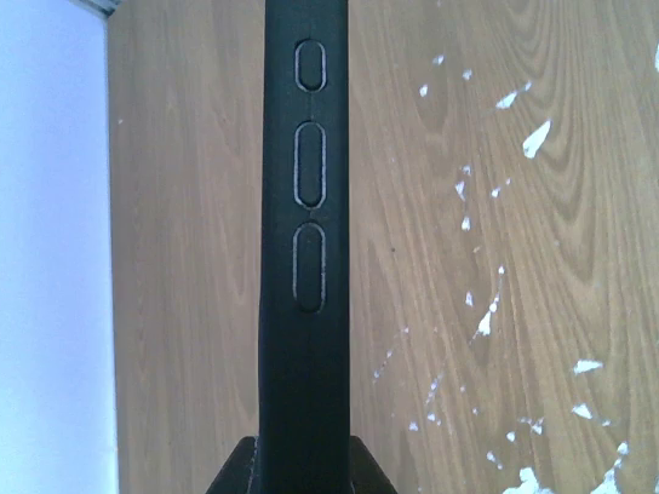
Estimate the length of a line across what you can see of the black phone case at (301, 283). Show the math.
Actual size ≈ 1.2 cm
Endpoints: (261, 283), (348, 285)
Apparent size = √((348 − 261)² + (285 − 283)²) = 87 px
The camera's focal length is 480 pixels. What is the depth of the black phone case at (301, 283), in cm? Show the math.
Distance from the camera = focal length × actual size ÷ apparent size = 480 × 1.2 ÷ 87 = 6.6 cm
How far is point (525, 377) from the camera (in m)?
0.277
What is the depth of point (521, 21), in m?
0.296
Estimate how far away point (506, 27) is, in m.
0.301
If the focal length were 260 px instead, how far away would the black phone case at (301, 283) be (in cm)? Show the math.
Distance from the camera = focal length × actual size ÷ apparent size = 260 × 1.2 ÷ 87 = 3.6 cm
